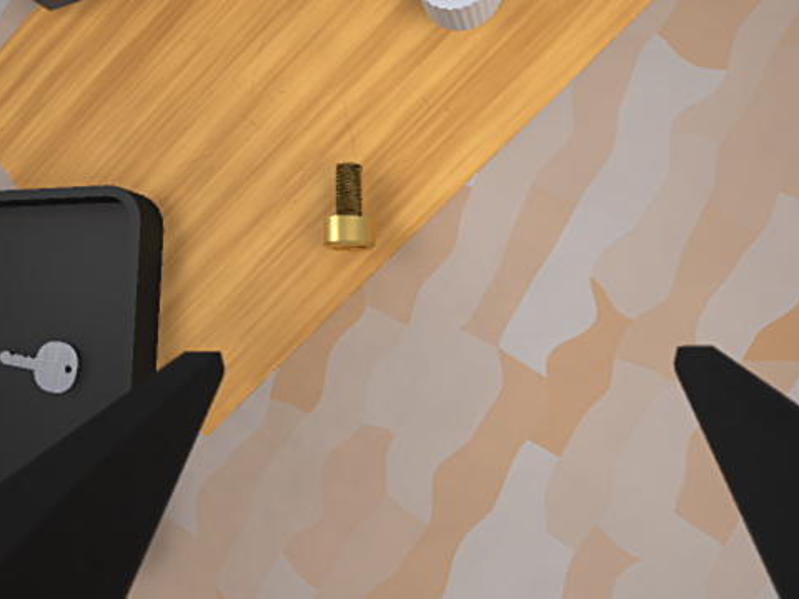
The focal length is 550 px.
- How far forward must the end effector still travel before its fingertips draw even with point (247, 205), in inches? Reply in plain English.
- Counting only the direction the gripper points, point (247, 205) is ahead of the jaw tips by 6.5 inches.
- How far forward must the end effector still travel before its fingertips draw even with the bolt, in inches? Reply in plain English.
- Counting only the direction the gripper points, the bolt is ahead of the jaw tips by 5.1 inches.
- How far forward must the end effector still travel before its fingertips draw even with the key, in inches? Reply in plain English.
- Counting only the direction the gripper points, the key is ahead of the jaw tips by 5.5 inches.
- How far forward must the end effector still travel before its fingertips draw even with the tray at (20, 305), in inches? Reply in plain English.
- Counting only the direction the gripper points, the tray is ahead of the jaw tips by 6.4 inches.
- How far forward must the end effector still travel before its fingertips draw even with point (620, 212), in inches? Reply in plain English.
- Counting only the direction the gripper points, point (620, 212) is ahead of the jaw tips by 5.1 inches.
